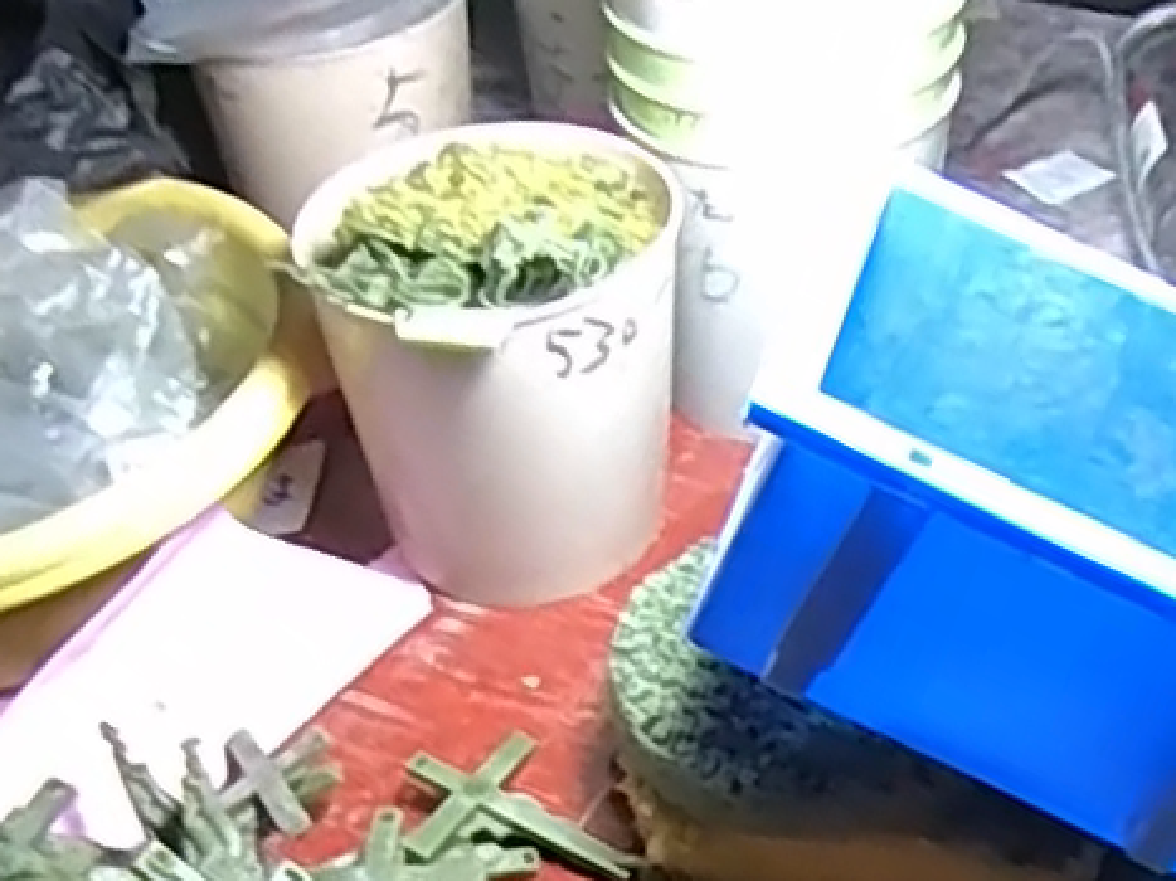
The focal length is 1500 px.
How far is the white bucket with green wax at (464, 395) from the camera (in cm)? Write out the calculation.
Edge pixels: (486, 123), (486, 604)
True size ≈ 15.6 cm
Size in the image = 604 - 123 = 481 px
Distance = focal length · true size / size in the image = 1500 · 15.6 / 481 = 48.6 cm
